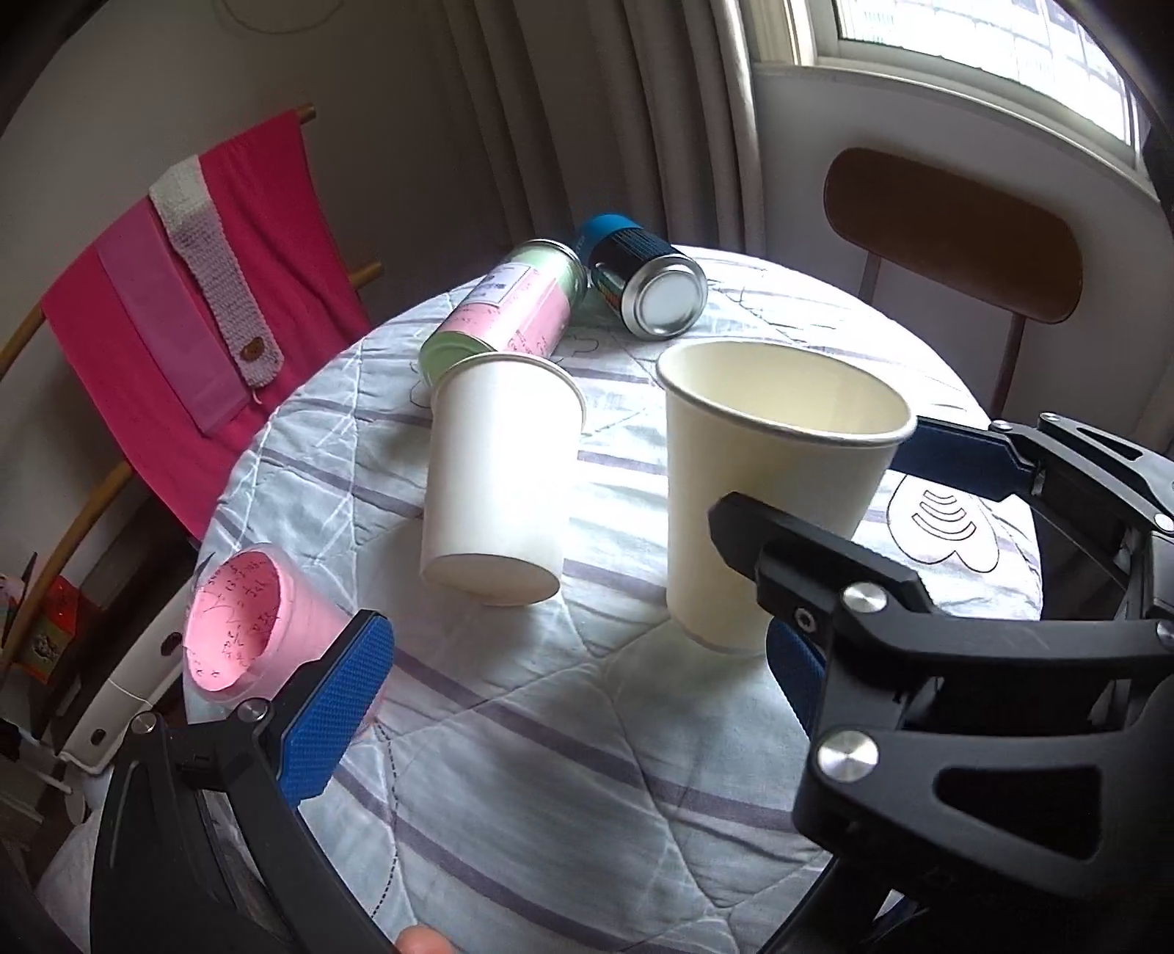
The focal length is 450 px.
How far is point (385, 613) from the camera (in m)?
0.192
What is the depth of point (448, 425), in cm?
17.6
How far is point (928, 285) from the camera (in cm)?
53.4
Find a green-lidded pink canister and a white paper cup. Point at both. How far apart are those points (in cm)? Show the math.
Green-lidded pink canister: pixel (519, 310), depth ≈ 24.9 cm
White paper cup: pixel (507, 415), depth ≈ 17.2 cm
Difference across the image ≈ 7.5 cm
Depth difference = 24.9 - 17.2 = 7.7 cm
Straight-line distance = sqrt(difference across the image^2 + depth difference^2) = sqrt(7.5^2 + 7.7^2) = 10.7 cm
